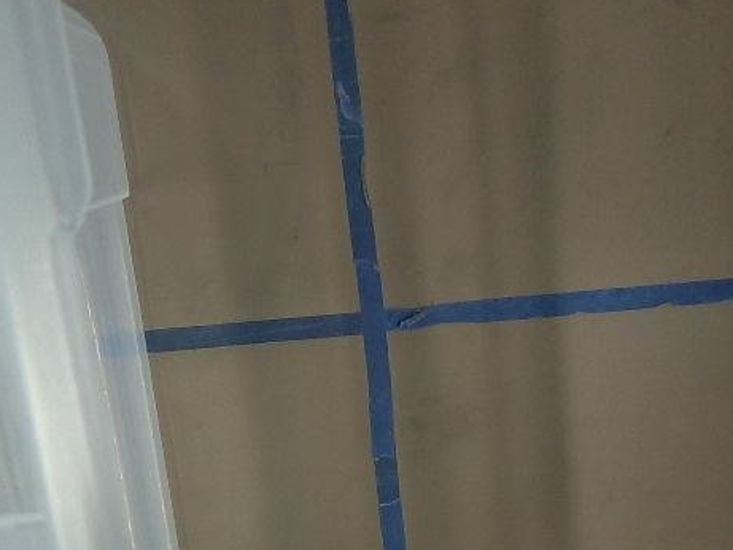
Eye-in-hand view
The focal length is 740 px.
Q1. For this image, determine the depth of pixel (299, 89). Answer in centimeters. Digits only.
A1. 29.8

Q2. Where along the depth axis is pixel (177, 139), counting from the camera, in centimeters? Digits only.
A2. 30.3

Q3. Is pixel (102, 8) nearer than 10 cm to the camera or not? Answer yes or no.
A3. no

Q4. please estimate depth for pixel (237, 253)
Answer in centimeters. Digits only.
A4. 31.0

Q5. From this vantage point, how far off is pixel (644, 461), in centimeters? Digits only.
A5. 32.0

